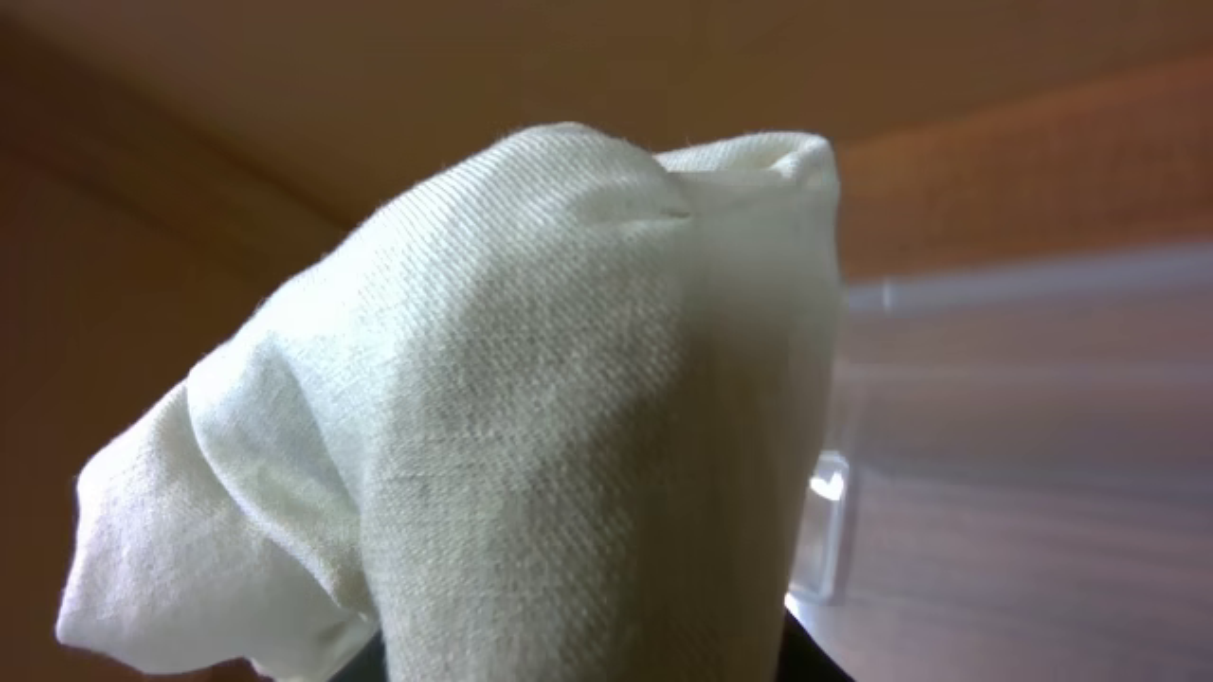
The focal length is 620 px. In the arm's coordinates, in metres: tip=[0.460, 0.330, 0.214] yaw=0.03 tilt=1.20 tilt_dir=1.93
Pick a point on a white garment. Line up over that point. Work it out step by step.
White garment: at (478, 457)
Where the gripper would land: (599, 564)
Gap right in the picture: about 0.015 m (measured in the arm's xy plane; from this camera angle, the point appears left of the landing spot)
Gap up in the picture: about -0.001 m
Picture right, in the arm's axes = (cos(yaw), sin(yaw)) = (cos(0.03), sin(0.03)) = (1.000, 0.030)
Picture up, in the arm's axes = (-sin(yaw), cos(yaw)) = (-0.030, 1.000)
Move = gap right * picture right + gap up * picture up = 0.015 * (1.000, 0.030) + (-0.001) * (-0.030, 1.000) = (0.015, -0.001) m
Goal = tip + move = (0.460, 0.330) + (0.015, -0.001) = (0.475, 0.329) m
Distance to move = sqrt(0.015^2 + (-0.001)^2) = 0.015 m
Lined up to begin with (within 0.02 m)? 0.015 < 0.02, so yes
